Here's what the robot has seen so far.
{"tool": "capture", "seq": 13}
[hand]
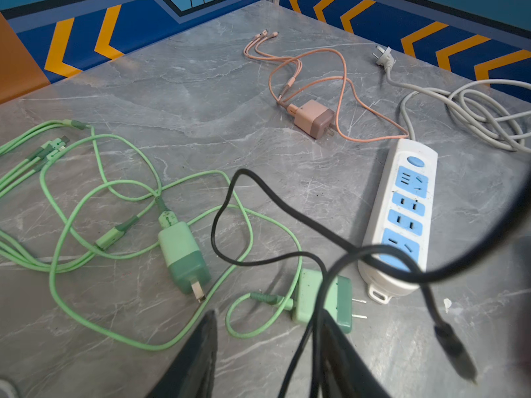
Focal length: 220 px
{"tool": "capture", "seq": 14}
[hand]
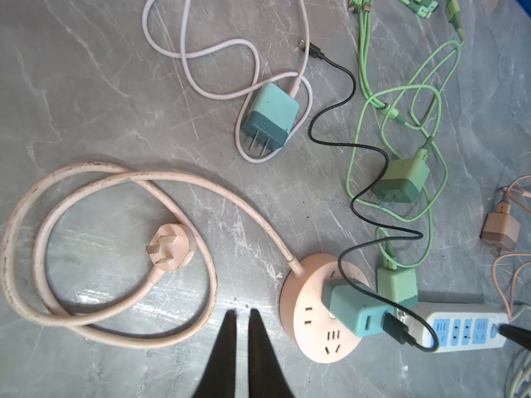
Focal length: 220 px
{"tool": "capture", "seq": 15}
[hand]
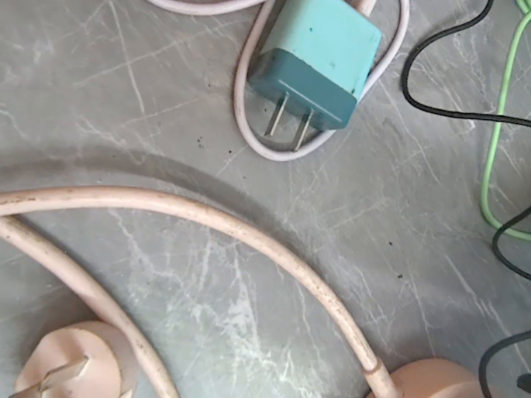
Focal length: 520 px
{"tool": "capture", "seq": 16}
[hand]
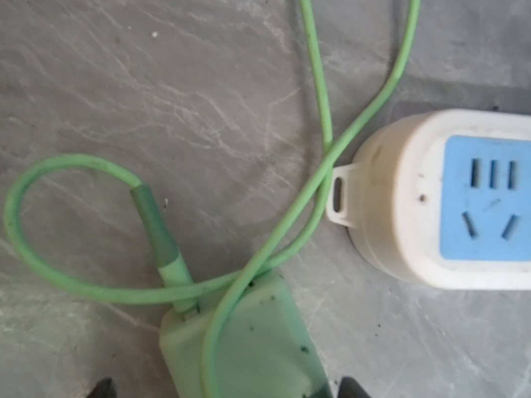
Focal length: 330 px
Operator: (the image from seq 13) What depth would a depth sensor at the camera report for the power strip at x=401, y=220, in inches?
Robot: Its depth is about 8.9 inches.
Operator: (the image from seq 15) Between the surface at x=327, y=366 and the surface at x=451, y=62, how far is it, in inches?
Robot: That's roughly 6.1 inches.
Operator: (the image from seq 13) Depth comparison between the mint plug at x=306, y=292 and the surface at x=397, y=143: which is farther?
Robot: The surface at x=397, y=143, by depth.
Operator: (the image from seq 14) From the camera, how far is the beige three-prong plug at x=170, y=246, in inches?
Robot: 6.9 inches from the camera.
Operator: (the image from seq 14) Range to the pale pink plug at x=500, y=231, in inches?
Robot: 14.9 inches.
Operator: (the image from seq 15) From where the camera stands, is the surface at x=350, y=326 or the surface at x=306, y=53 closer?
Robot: The surface at x=306, y=53, it seems.
